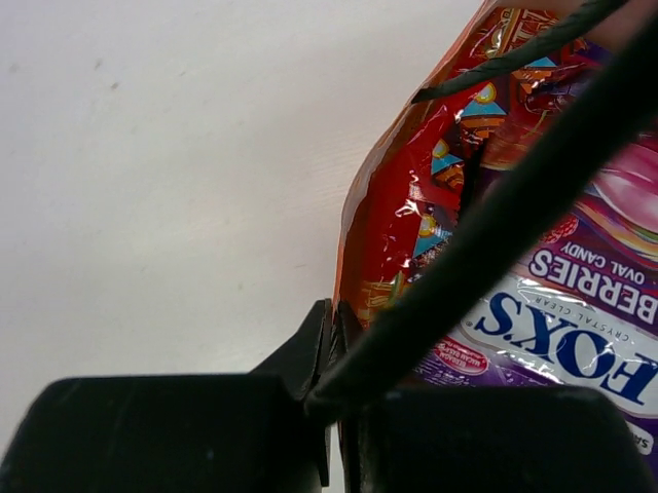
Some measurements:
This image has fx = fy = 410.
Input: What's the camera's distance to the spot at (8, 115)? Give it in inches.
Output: About 15.8 in.
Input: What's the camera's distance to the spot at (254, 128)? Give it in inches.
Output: About 14.9 in.
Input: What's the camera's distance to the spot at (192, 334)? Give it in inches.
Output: About 15.7 in.
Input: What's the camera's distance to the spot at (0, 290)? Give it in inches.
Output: About 16.4 in.
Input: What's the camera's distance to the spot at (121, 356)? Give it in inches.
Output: About 16.0 in.
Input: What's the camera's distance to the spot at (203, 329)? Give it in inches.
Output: About 15.6 in.
